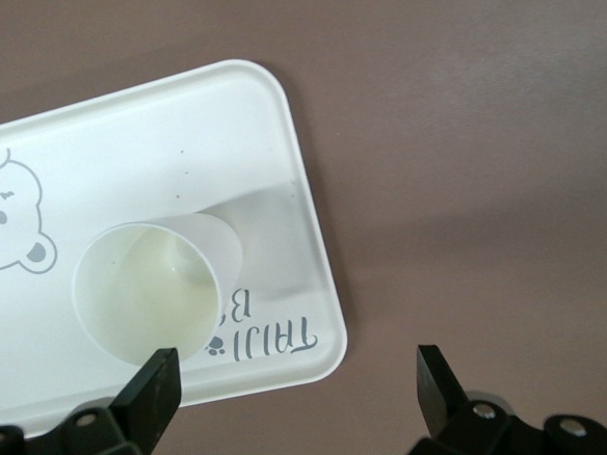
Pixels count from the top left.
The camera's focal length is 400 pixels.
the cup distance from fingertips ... 15.1 centimeters
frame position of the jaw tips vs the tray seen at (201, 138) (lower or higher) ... lower
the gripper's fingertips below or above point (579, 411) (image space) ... above
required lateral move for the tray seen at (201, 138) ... left
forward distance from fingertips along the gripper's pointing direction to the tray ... 11.3 centimeters
